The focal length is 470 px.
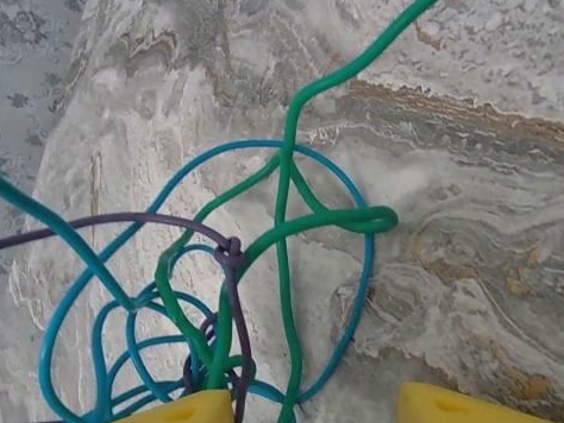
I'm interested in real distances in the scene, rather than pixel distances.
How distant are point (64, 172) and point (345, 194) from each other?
0.23 meters

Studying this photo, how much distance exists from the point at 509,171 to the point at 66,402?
0.24 metres

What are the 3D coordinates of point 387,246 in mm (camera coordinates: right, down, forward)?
(26, 9, 115)

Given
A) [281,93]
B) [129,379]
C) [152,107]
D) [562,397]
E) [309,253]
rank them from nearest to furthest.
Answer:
[562,397] < [309,253] < [281,93] < [129,379] < [152,107]

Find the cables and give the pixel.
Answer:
(224, 291)

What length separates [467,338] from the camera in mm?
95

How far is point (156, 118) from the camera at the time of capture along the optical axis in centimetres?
22.3

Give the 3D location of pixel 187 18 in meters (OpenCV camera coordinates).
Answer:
(-0.043, -0.089, 0.220)

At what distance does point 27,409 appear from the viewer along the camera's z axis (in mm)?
273

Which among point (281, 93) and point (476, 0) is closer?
point (476, 0)

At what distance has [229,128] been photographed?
0.18 m

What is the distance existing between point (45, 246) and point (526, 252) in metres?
0.29

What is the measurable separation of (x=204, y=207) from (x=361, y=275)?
76 mm

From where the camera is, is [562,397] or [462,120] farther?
[462,120]

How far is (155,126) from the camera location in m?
0.22

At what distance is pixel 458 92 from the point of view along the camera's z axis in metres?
0.11

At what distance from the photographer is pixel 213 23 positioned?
0.20 m

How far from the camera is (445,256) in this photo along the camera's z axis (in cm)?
10.3
